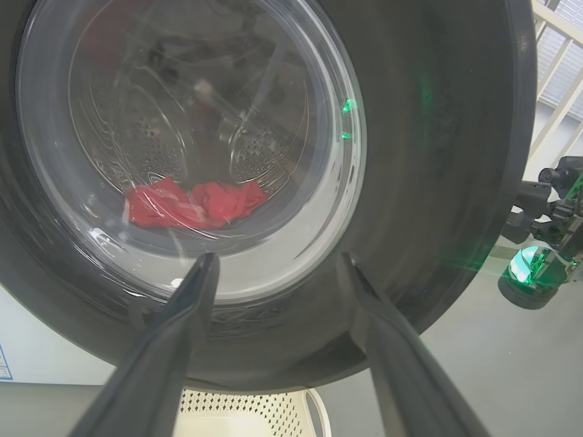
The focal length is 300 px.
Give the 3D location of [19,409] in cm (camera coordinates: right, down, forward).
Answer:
(-41.7, 29.5, 41.4)

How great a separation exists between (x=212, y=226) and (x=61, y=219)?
0.174 m

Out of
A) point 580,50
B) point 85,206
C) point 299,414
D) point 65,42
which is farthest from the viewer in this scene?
point 580,50

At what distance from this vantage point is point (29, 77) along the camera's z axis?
0.246m

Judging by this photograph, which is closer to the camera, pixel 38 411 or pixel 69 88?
pixel 69 88

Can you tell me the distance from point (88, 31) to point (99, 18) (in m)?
0.017

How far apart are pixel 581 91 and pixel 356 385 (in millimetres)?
1397

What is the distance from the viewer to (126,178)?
360 millimetres

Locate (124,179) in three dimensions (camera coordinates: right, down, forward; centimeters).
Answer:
(-21.1, -4.9, 36.0)

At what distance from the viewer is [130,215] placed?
36.0 centimetres

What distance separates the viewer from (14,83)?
0.240 metres

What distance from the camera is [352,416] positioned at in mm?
584

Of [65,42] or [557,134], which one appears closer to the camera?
[65,42]

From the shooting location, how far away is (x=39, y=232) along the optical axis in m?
0.286

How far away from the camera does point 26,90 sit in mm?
249

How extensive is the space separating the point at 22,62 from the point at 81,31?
5.8cm

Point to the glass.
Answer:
(192, 203)

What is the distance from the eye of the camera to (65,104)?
11.09 inches
